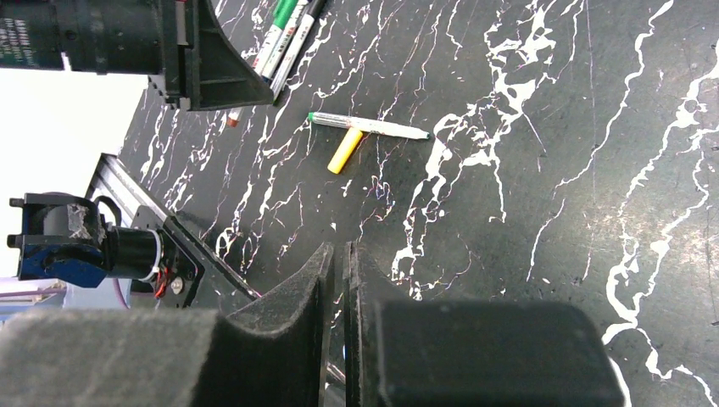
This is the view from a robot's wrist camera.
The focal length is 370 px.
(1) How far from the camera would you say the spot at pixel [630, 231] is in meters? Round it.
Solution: 0.19 m
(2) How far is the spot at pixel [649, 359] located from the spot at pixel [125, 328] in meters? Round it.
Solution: 0.23 m
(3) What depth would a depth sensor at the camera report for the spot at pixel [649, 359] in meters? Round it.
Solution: 0.18 m
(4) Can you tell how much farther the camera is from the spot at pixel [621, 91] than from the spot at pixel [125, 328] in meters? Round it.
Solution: 0.18 m
